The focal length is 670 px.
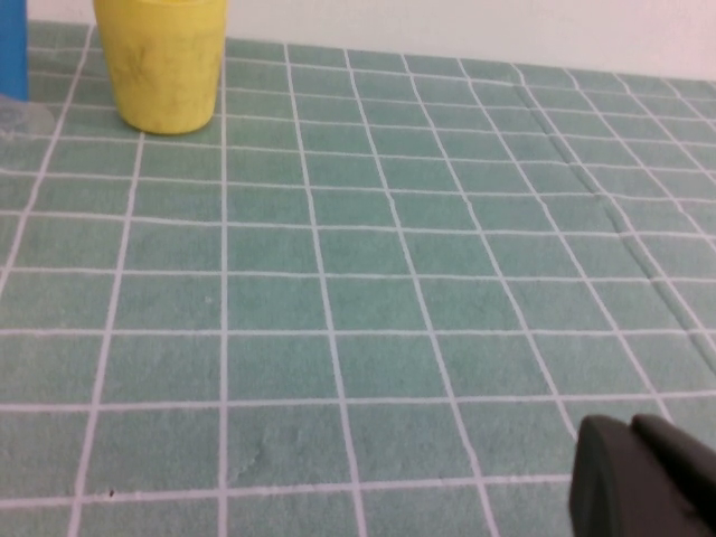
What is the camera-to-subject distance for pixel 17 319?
11.60 inches

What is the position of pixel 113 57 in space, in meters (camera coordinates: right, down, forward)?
(-0.136, -0.127, 0.393)

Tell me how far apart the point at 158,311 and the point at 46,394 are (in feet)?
0.202

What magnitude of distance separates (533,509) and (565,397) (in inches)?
2.59

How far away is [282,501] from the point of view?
25.0 cm

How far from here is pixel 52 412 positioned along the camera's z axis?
262 millimetres

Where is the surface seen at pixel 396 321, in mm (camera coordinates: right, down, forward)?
(23, 22, 333)

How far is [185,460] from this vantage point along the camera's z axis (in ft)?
0.839

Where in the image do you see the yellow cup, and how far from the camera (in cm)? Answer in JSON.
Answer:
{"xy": [162, 62], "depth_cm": 38.6}

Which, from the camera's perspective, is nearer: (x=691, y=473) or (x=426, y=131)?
(x=691, y=473)

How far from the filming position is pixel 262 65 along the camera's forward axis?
0.528 meters

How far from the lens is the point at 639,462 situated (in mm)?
95

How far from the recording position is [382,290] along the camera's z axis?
35.0cm

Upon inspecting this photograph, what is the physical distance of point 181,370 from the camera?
0.945 feet

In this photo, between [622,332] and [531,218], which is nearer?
[622,332]

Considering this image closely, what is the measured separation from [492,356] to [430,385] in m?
0.040

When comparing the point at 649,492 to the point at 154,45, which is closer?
the point at 649,492

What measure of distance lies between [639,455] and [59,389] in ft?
0.770
